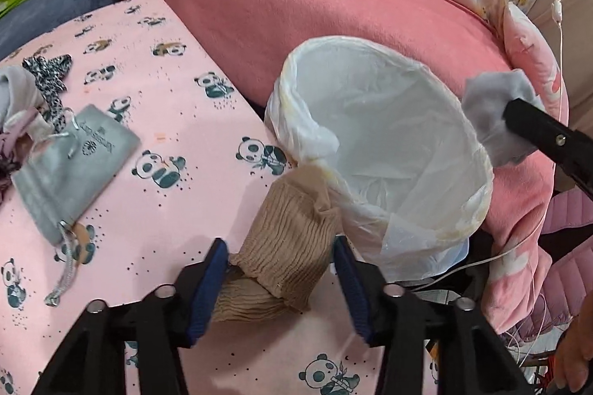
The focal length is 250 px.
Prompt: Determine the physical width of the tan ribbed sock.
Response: 4.2cm

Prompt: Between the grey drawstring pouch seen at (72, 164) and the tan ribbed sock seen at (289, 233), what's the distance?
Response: 15.2cm

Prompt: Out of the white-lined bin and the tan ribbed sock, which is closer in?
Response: the tan ribbed sock

